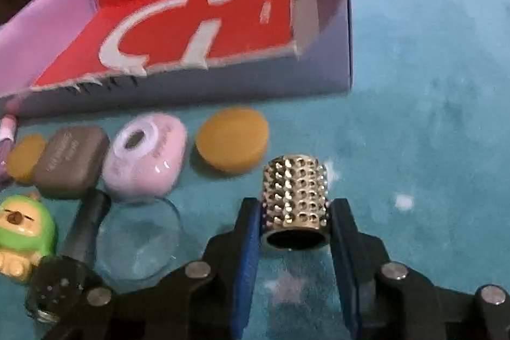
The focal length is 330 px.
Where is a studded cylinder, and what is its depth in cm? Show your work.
Pixel: (294, 180)
Endpoints: (295, 154), (295, 249)
Apparent span = 249 − 154 = 95 px
Physical span ≈ 3.7 cm
Distance from the camera = focal length × physical span / apparent span = 330 × 3.7 / 95 = 12.9 cm
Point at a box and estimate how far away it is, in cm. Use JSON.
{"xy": [309, 63], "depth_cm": 17.4}
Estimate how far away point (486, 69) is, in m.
0.20
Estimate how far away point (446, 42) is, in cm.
22.8
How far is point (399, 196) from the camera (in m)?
0.14
